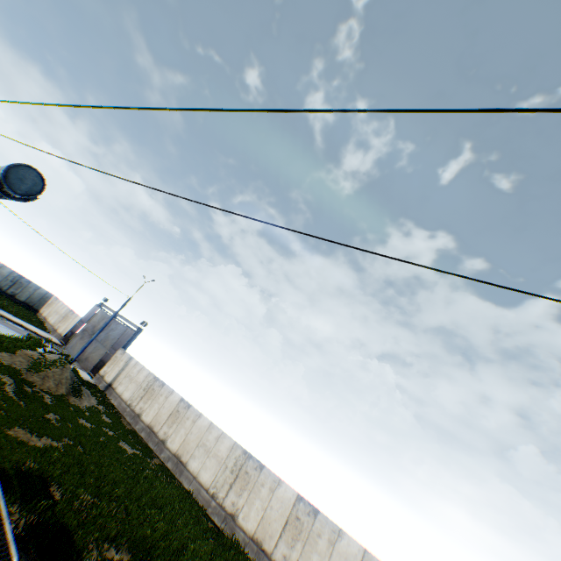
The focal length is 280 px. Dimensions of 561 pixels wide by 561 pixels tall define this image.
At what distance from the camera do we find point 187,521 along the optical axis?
1269cm

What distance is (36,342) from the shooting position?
19.2 m

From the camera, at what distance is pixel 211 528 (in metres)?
14.4

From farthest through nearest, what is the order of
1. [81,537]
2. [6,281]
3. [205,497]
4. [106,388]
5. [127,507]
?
1. [6,281]
2. [106,388]
3. [205,497]
4. [127,507]
5. [81,537]

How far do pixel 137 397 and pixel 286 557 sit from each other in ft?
52.3

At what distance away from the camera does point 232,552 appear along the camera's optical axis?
42.6ft

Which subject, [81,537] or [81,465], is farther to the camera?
[81,465]

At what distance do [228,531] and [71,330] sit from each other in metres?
30.4

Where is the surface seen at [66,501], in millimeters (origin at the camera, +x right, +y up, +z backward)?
(-7533, -7780, -9859)

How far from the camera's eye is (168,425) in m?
20.3

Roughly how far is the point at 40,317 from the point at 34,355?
25959mm

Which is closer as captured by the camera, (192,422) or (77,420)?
(77,420)

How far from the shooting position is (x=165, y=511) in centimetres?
1284

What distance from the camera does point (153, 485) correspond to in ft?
48.0

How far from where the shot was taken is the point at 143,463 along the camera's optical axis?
16281mm

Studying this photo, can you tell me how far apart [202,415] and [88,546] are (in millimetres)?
10926

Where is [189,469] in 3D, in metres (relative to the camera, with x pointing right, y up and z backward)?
(-5.72, -11.90, -17.67)

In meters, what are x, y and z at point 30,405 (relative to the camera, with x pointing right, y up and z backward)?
(-12.64, -6.31, -14.16)

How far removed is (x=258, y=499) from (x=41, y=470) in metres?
10.2

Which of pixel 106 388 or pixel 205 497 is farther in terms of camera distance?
pixel 106 388

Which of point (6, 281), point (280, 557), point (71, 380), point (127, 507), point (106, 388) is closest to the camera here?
point (127, 507)

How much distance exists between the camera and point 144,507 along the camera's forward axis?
477 inches

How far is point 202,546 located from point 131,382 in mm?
16226
